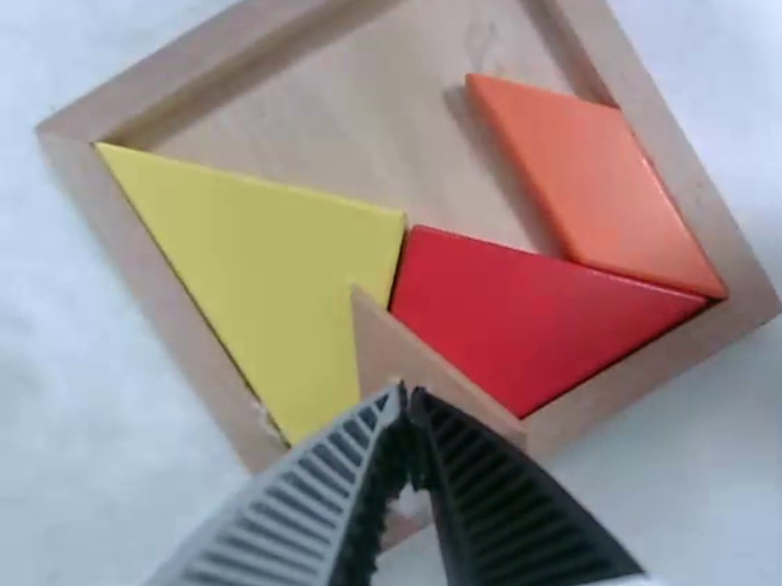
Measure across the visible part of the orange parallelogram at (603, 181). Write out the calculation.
Actual size ≈ 2.6 cm
Edges: (544, 218), (645, 156)
Size in the image = √((645 − 544)² + (218 − 156)²) = 119 px
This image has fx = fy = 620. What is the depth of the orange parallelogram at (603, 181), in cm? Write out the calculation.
Depth = focal length × actual size ÷ size in the image = 620 × 2.6 ÷ 119 = 13.5 cm
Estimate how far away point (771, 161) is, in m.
0.146
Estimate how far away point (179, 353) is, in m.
0.138
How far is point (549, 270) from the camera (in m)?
0.136
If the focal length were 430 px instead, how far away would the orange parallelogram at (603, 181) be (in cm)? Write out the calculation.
Depth = focal length × actual size ÷ size in the image = 430 × 2.6 ÷ 119 = 9.4 cm
